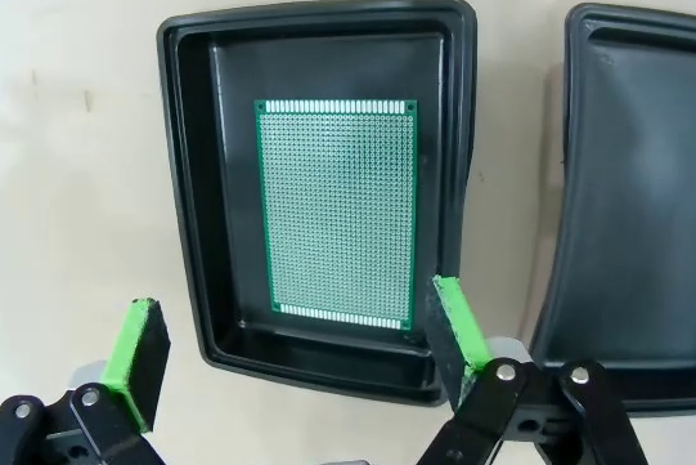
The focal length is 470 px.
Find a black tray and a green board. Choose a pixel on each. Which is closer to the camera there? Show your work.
Black tray: at (396, 48), depth ≈ 19.5 cm
Green board: at (338, 160), depth ≈ 21.9 cm
Depths: 19.5 < 21.9
Closer: black tray
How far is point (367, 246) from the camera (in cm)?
22.8
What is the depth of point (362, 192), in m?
0.220
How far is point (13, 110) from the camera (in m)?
0.287
